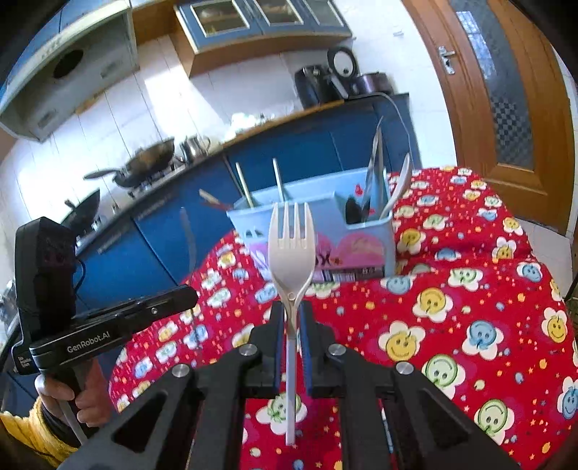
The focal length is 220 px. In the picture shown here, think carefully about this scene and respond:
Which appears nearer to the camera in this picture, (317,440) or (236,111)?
(317,440)

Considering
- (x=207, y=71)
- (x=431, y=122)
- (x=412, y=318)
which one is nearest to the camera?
(x=412, y=318)

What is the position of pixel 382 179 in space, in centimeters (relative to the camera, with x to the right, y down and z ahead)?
(9.6, -7.4, 20.7)

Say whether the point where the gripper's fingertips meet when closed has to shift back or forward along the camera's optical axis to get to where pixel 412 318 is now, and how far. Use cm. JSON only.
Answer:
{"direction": "forward", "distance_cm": 3.9}

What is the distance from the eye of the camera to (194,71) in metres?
0.823

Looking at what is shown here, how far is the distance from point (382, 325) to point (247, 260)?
272mm

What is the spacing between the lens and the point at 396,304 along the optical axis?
0.617ft

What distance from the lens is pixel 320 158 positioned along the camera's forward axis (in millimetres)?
881

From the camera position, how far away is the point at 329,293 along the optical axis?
0.241 m

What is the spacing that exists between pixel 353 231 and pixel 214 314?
0.699ft

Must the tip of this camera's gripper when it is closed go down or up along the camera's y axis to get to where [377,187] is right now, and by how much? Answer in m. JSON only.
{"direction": "up", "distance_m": 0.105}

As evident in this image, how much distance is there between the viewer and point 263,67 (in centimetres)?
104.3

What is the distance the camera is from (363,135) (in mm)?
960

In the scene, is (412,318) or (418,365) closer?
(418,365)

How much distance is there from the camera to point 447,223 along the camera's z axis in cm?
24.3

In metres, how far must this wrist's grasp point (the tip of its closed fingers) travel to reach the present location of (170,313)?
0.094

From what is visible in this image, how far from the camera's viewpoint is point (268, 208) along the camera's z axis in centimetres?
22.9

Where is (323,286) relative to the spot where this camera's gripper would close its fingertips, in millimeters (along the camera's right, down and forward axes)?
(39, 5, 128)

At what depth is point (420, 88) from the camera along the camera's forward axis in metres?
0.913

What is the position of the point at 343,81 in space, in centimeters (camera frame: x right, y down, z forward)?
(33.3, -104.4, 104.5)

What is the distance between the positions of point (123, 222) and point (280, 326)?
73.4 centimetres

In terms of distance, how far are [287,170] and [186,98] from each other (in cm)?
78.6

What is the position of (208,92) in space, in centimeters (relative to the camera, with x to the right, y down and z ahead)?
(-46.2, -90.8, 96.7)

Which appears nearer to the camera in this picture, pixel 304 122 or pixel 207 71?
pixel 304 122

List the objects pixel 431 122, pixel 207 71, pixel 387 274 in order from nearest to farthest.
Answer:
pixel 387 274 → pixel 207 71 → pixel 431 122

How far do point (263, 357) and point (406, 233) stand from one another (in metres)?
0.257

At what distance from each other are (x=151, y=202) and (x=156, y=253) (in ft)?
0.585
